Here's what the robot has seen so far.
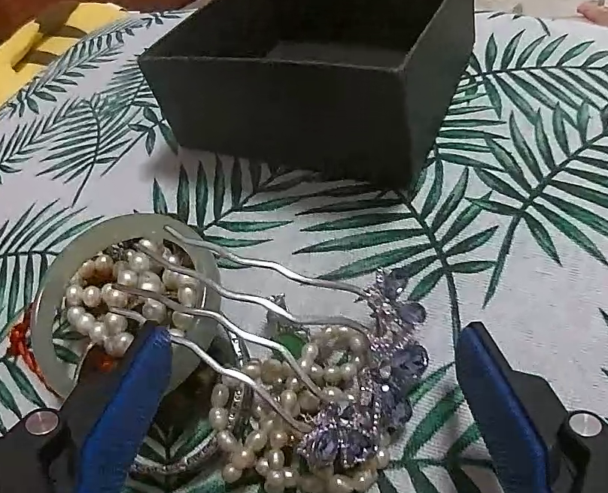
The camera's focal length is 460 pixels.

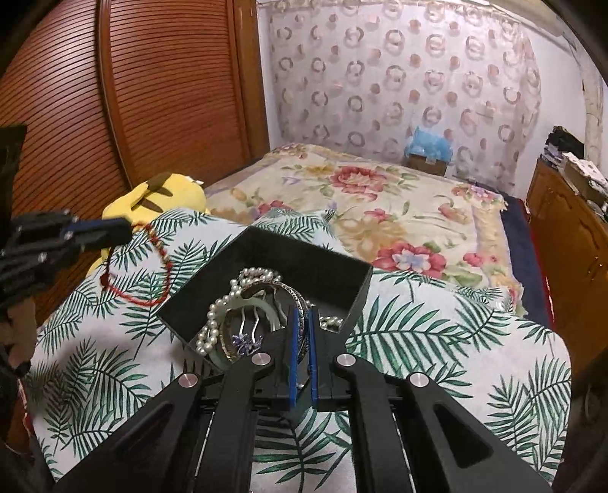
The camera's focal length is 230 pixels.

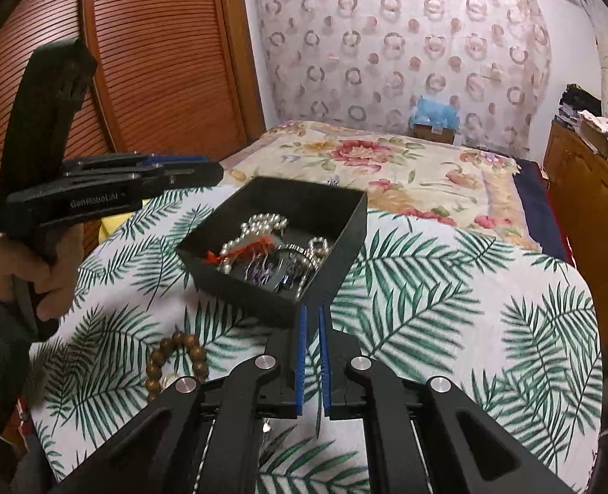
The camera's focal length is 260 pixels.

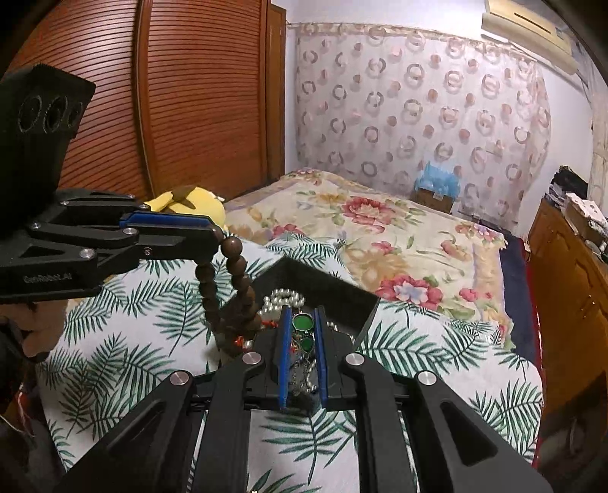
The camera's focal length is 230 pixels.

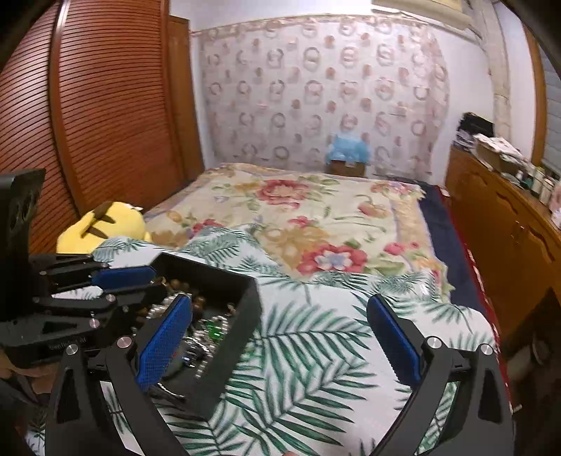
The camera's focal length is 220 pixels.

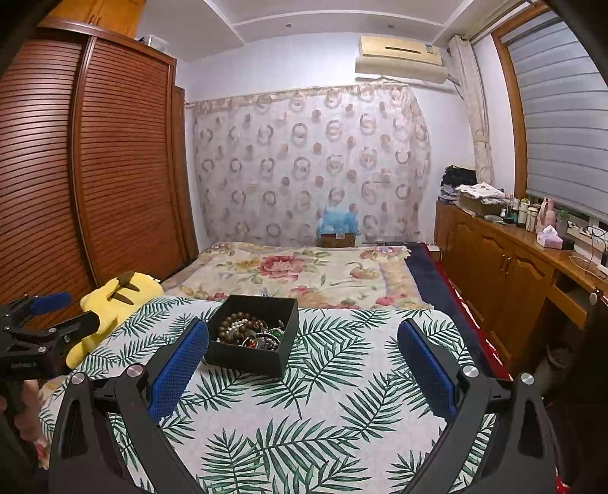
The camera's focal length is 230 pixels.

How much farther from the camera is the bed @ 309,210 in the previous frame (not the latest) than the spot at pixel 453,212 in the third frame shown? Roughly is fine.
250 millimeters.

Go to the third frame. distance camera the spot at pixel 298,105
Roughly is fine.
Approximately 1978 millimeters.

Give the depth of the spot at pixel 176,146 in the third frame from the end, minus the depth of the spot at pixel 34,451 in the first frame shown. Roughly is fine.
717 millimeters.

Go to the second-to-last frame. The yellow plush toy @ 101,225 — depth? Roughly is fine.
Approximately 535 millimeters.

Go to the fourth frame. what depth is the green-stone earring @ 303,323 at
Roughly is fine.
Approximately 116 millimeters.

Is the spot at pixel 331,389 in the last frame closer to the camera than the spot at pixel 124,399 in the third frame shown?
Nope.

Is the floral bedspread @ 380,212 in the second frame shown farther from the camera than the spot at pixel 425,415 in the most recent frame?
Yep.

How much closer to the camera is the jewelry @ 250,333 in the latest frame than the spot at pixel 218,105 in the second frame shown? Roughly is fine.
573 millimeters.

